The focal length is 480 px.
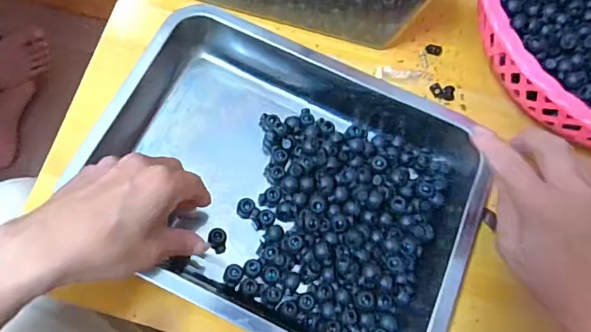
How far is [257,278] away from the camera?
1.342ft

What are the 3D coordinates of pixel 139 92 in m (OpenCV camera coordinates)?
(-0.139, -0.065, 0.412)

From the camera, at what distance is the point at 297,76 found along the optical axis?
47.7 cm

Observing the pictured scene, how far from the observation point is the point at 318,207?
41.9 centimetres

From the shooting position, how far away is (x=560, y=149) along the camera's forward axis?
1.243 ft

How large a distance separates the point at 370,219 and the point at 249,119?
0.477 feet

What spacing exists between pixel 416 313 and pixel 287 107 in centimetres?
21.2

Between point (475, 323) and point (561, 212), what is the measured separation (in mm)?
129

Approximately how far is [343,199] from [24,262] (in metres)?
0.26

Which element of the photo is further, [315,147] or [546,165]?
[315,147]

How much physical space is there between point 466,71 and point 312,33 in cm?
16.4

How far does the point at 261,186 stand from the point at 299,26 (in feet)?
0.60

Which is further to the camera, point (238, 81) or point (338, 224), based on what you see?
point (238, 81)

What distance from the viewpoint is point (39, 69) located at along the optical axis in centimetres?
86.3

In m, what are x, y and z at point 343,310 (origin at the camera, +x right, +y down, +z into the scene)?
(0.038, 0.117, 0.400)

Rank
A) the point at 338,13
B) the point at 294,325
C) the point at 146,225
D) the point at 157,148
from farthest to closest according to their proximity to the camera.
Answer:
the point at 338,13 → the point at 157,148 → the point at 294,325 → the point at 146,225

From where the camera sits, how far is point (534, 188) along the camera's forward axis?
1.196ft

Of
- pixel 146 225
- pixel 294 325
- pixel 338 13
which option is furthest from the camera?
pixel 338 13

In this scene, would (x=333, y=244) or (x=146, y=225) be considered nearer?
(x=146, y=225)

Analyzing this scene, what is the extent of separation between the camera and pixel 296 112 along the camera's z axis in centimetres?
45.9

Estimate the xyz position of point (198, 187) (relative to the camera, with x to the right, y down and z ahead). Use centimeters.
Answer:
(-7.3, 1.6, 35.2)

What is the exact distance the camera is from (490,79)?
0.52 metres

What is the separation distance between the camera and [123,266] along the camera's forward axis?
0.968 ft
